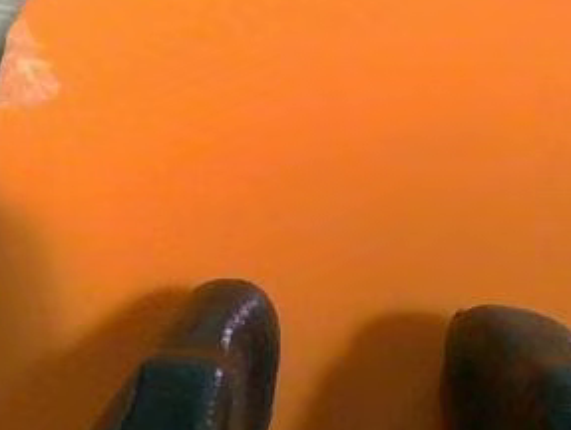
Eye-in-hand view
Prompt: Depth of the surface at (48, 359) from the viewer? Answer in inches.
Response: 4.2 inches or so.

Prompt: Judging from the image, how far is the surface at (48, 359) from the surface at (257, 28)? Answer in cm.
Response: Around 7.4 centimeters.

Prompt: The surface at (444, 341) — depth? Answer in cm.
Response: It's 10.3 centimeters away.

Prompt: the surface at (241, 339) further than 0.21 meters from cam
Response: No.

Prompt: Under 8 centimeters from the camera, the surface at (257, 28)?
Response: No.

